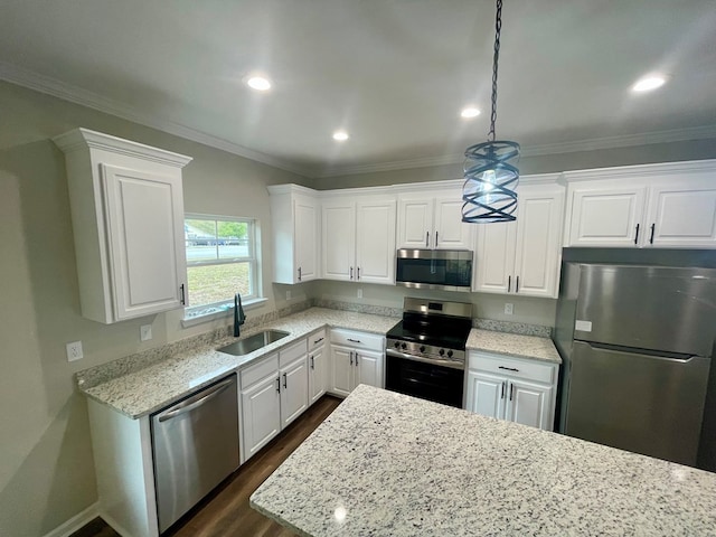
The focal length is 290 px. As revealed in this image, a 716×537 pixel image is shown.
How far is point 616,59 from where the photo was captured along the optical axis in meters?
1.42

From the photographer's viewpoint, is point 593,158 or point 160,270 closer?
point 160,270

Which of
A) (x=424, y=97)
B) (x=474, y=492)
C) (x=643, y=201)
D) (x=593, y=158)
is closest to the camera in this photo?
(x=474, y=492)

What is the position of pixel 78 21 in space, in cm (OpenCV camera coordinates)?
(-116, -103, 123)

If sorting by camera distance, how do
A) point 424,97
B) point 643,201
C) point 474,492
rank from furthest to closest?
point 643,201, point 424,97, point 474,492

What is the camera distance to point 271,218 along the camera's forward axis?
332 centimetres

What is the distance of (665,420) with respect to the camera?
2.03 metres

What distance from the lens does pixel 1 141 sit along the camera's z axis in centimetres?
156

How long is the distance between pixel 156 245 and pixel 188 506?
1.72 meters

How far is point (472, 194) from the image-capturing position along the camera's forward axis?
121 cm

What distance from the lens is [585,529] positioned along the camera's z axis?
35.2 inches

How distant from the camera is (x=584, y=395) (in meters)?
2.21

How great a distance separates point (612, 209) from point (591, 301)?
0.75 m

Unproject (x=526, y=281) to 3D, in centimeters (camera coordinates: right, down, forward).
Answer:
(155, 12, 271)

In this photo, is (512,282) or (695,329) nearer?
(695,329)

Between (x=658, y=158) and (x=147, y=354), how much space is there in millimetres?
4359

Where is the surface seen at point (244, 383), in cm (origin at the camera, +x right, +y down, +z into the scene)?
(-88, 89, 228)

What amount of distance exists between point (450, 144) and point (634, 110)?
4.19 feet

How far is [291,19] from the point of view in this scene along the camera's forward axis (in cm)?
120

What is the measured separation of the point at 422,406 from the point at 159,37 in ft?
7.14

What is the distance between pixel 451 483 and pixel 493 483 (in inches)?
6.2

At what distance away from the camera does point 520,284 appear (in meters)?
2.73

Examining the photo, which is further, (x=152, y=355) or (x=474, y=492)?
(x=152, y=355)
